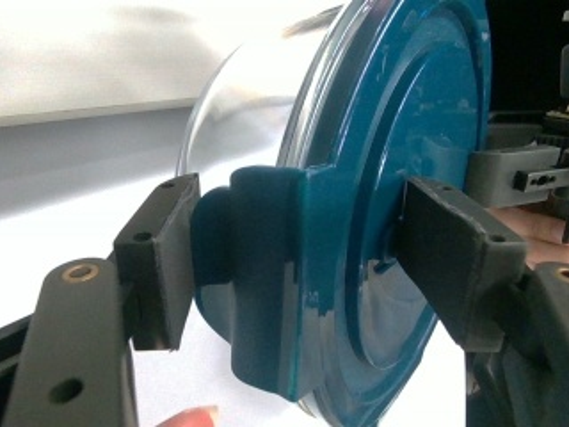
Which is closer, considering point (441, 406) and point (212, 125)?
point (212, 125)

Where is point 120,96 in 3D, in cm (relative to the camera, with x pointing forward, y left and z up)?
(21.9, 9.5, 6.7)

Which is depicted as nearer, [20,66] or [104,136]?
[20,66]

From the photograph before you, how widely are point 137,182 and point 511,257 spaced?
20.2 centimetres

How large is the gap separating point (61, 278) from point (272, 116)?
0.256 ft

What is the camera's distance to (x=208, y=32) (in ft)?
0.957

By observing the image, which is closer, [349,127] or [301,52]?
[349,127]

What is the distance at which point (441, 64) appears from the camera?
130 mm

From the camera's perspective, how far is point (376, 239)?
4.19 inches

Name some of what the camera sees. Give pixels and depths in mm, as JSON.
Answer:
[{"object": "teal lid", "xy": [399, 178], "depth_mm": 113}]

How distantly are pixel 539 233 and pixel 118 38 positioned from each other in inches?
11.06

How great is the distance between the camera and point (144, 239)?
7.8cm

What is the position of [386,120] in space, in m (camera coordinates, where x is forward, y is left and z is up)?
(0.100, -0.026, 0.024)

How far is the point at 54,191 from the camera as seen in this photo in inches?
7.57

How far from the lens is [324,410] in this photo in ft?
0.349

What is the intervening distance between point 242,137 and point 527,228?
19.8cm

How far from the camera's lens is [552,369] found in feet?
0.194

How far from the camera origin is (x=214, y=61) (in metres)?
0.285
